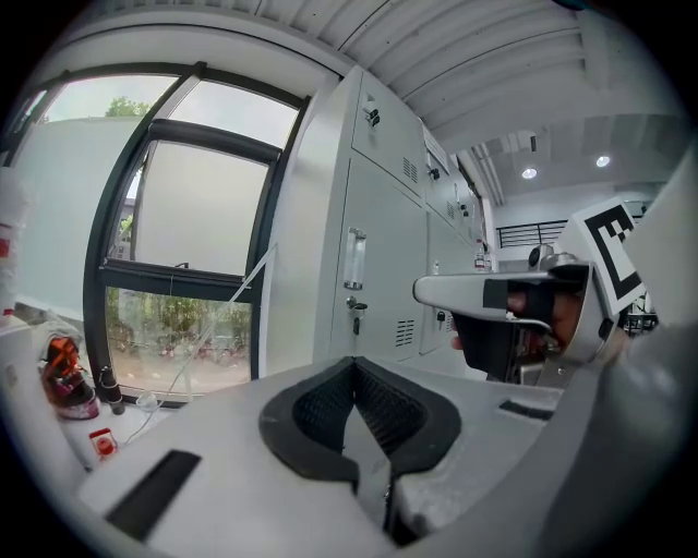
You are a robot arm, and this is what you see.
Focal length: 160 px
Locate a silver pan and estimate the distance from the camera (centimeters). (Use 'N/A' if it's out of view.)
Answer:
N/A
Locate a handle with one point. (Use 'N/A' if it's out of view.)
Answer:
column 354, row 258
